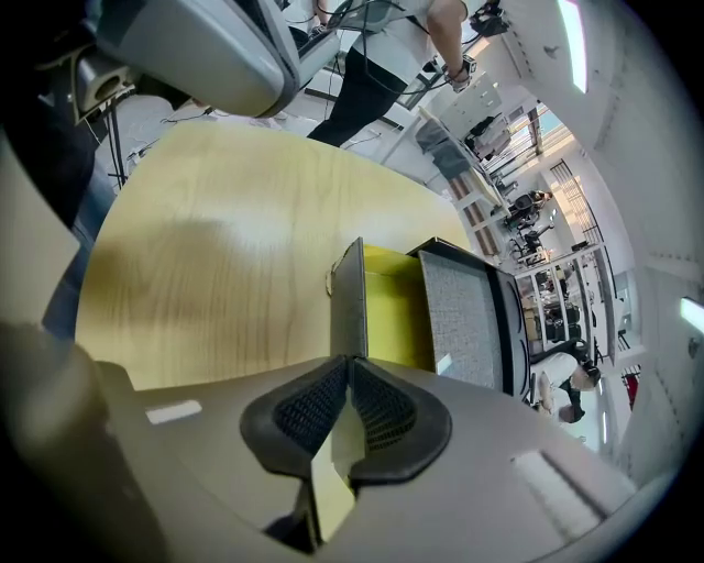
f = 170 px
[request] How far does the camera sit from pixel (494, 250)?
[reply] 7325 mm
